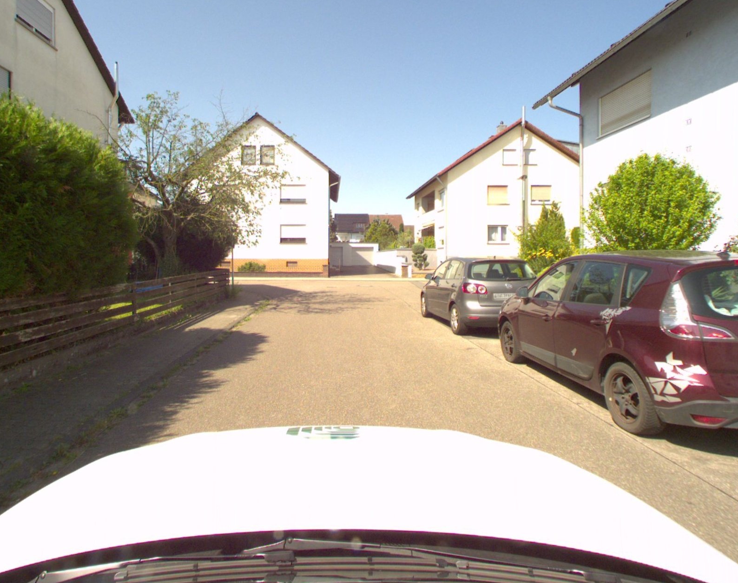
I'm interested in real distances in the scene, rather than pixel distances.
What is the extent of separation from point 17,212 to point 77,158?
3.23 ft

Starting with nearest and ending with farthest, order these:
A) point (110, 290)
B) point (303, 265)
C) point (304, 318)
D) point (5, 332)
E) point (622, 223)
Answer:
point (5, 332)
point (110, 290)
point (622, 223)
point (304, 318)
point (303, 265)

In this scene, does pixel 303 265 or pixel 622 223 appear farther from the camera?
pixel 303 265

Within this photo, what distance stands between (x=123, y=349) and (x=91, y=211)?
248 centimetres

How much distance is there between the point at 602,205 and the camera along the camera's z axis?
30.0ft

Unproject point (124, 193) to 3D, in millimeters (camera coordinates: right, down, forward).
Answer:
(-3938, -1540, 6712)

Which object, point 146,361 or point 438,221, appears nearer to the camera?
point 146,361

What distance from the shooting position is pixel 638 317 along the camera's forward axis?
4271 mm

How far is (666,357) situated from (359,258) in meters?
47.6

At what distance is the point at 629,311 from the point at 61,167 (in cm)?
646

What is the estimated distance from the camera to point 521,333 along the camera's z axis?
6622 millimetres

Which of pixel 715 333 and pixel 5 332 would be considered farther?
pixel 5 332

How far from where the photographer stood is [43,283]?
5412 millimetres

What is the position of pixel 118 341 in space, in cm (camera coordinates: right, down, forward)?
(-440, 87, 750)

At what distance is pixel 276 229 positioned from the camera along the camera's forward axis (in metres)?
31.3

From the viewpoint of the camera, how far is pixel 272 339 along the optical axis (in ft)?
27.7

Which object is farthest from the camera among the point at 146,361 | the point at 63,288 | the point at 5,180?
the point at 146,361

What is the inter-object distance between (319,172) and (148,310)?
23003 millimetres

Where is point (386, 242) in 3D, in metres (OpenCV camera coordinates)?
(1.61, -5.41, 50.12)

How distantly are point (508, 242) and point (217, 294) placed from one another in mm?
23275

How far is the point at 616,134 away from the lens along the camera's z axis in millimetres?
14456

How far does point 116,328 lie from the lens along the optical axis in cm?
776

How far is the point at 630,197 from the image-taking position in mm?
8620
